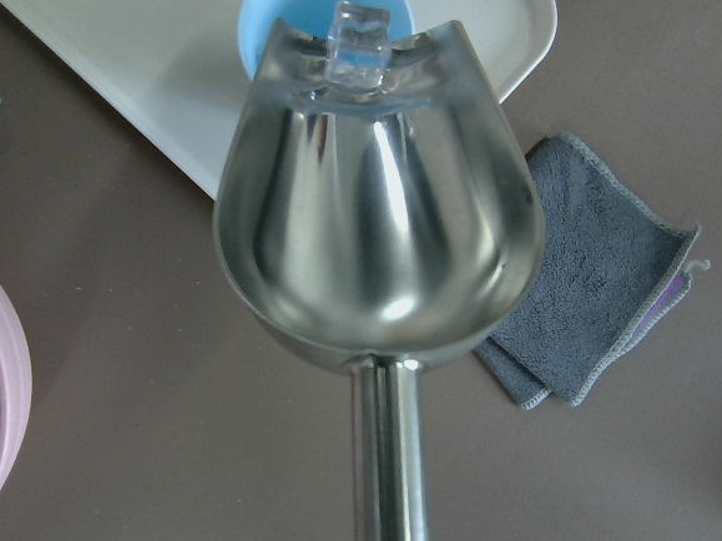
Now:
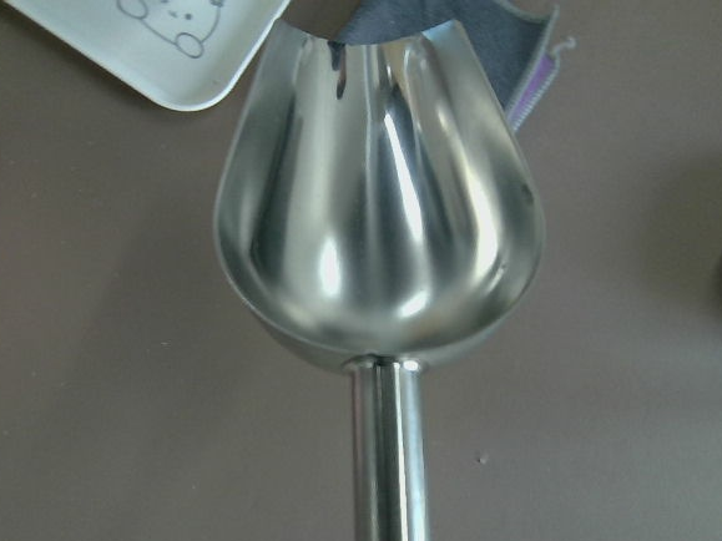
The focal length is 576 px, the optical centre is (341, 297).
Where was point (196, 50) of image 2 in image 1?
hidden
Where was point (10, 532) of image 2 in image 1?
out of view
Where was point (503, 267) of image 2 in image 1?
moved
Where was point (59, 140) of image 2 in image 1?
[166, 275]
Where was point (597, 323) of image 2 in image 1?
[675, 540]
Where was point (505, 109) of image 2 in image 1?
[631, 321]
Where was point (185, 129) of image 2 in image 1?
hidden
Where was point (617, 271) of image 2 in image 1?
[704, 491]
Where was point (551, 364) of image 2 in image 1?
out of view
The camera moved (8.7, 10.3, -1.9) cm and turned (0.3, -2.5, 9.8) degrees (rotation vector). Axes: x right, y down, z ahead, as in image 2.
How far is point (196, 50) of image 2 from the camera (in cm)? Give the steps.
Same point in image 1: hidden, so can't triangulate
Depth by eye ~ 35.5 cm
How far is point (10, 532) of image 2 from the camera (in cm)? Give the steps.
Same point in image 1: out of view, so can't triangulate
Depth by eye ~ 36.6 cm
